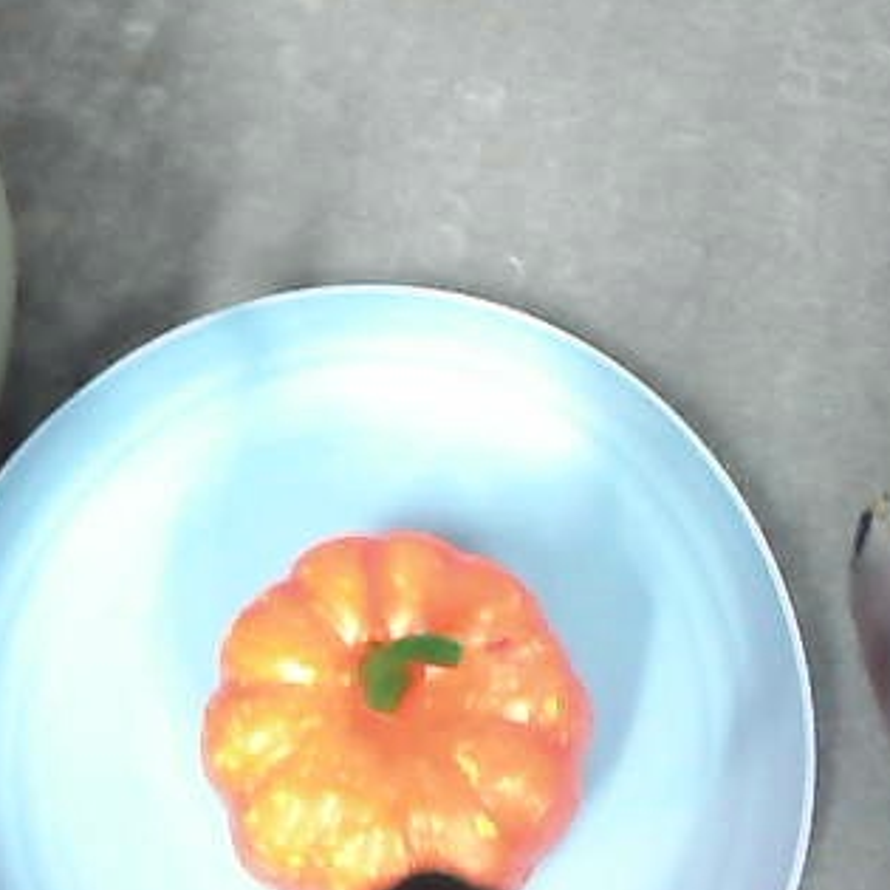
Q1. check: width of the pumpkin < 2 in? Yes or no?
A1. no

Q2. Guess how far the plate is from the lens. [inches]
A2. 12.7 in

Q3. what is distance of the pumpkin to the camera
[inches]
A3. 9.6 in

